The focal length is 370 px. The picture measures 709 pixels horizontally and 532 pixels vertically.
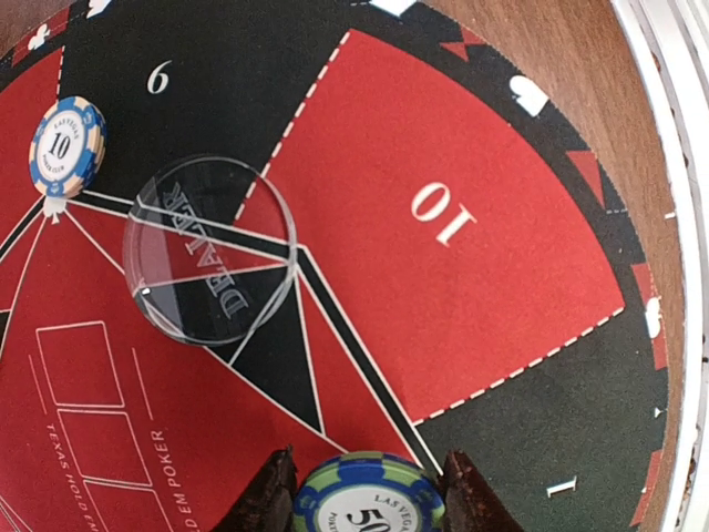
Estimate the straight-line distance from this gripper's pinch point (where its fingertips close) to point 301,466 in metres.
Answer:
0.039

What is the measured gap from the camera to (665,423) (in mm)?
118

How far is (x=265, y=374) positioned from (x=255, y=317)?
2.1 centimetres

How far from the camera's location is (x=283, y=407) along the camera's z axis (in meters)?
0.119

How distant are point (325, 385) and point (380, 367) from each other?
0.019 meters

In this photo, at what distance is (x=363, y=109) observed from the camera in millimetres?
111

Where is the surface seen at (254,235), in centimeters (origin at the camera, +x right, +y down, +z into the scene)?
(-3.4, -1.3, 11.0)

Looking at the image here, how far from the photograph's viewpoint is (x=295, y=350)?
0.117 metres

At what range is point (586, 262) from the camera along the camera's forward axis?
0.372 feet

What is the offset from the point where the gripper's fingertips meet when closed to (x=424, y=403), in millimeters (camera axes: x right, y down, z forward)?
(19, -11, 25)

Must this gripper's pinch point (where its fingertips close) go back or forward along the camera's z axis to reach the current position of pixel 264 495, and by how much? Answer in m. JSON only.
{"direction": "back", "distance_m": 0.029}

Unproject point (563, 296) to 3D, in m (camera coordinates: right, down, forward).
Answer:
(0.067, 0.007, 0.114)

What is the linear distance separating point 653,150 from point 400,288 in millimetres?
116

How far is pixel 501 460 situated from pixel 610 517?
0.076 metres

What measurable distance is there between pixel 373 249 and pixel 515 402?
0.236 ft

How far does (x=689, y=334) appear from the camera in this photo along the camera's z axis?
0.380ft

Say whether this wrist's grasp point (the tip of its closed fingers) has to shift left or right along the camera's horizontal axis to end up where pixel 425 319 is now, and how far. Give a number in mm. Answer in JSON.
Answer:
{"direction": "right", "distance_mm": 18}

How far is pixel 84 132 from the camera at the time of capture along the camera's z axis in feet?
0.338

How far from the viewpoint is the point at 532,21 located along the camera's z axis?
0.109 metres

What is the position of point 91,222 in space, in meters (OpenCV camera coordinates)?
(-0.105, -0.021, 0.116)

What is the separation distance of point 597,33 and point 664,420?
0.164 metres

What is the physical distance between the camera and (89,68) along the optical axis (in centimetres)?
11.1
